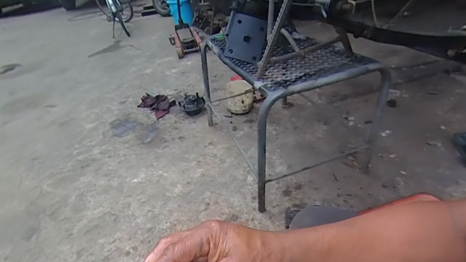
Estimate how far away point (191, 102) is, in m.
1.504
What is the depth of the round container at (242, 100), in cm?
151.8
